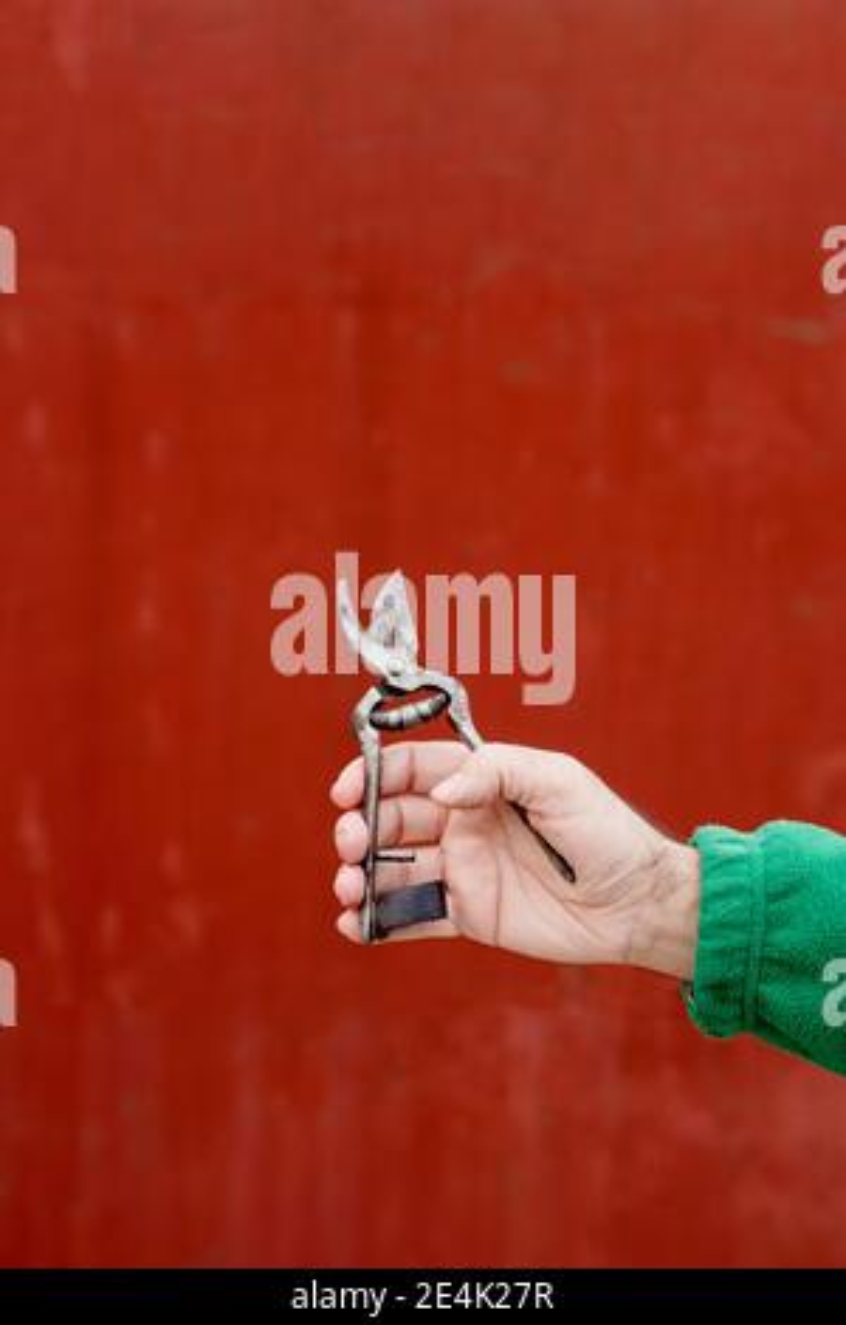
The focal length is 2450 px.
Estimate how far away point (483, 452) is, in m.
1.715
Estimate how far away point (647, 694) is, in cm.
172.3
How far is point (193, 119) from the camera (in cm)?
171.0
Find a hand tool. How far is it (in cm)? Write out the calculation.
Location: (393, 717)
Edge pixels: (390, 576), (418, 923)
Span in the image = √((418 - 390)² + (923 - 576)²) = 348 px
Real span ≈ 18.0 cm
Distance from the camera = focal length × real span / span in the image = 2450 × 18.0 / 348 = 126.7 cm
